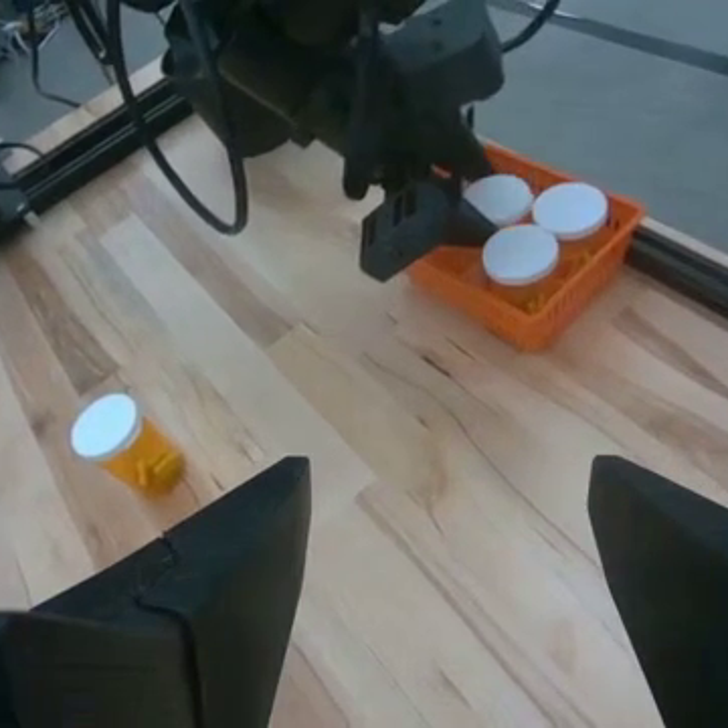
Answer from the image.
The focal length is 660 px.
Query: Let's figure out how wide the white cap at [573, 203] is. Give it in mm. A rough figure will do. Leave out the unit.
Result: 44
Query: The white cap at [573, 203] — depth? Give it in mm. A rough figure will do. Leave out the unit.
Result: 407
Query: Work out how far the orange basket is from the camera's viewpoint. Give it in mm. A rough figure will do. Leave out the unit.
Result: 386
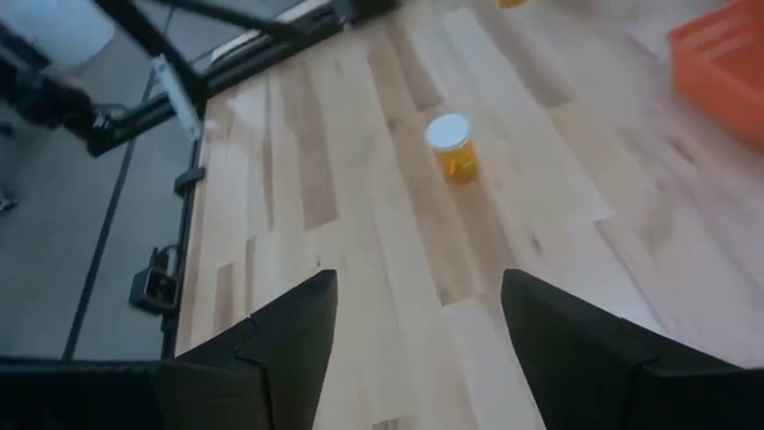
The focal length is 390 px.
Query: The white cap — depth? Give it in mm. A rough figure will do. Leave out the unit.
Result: 382
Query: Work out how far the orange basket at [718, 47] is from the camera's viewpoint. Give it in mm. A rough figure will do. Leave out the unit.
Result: 370
